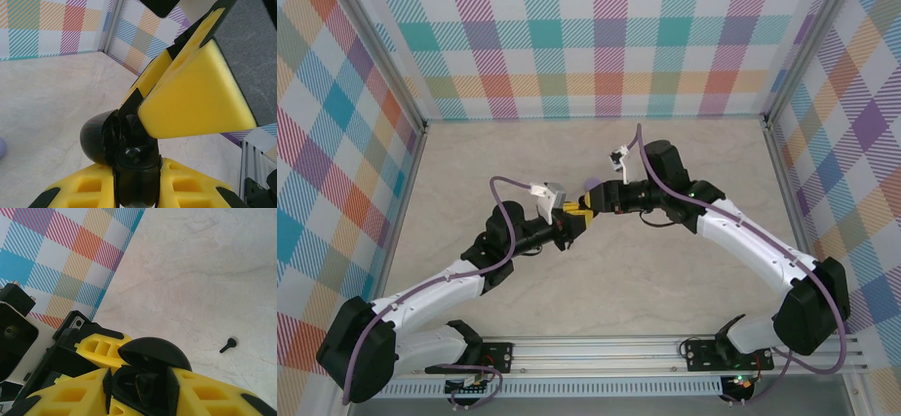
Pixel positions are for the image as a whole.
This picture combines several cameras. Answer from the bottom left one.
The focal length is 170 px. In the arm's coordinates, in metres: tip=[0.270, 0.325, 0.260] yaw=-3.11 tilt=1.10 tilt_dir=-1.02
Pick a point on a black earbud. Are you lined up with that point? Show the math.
Black earbud: pixel (228, 345)
Spot straight below the gripper: (142, 376)
Gap right in the picture ≈ -0.022 m (measured parallel to the ground, though from here the point appears right of the landing spot)
Gap up in the picture ≈ 0.061 m
Picture right, in the arm's axes = (cos(yaw), sin(yaw)) = (cos(-3.11), sin(-3.11)) = (-1.000, -0.032)
Picture up, in the arm's axes = (-sin(yaw), cos(yaw)) = (0.032, -1.000)
Move = gap right × picture right + gap up × picture up = -0.022 × (-1.000, -0.032) + 0.061 × (0.032, -1.000) = (0.024, -0.060) m
New position = tip + move = (0.270, 0.325) + (0.024, -0.060) = (0.294, 0.265) m
Distance to move = √(0.024² + (-0.060)²) = 0.065 m
Lined up (within 0.02 m)? 0.065 ≥ 0.02, so no
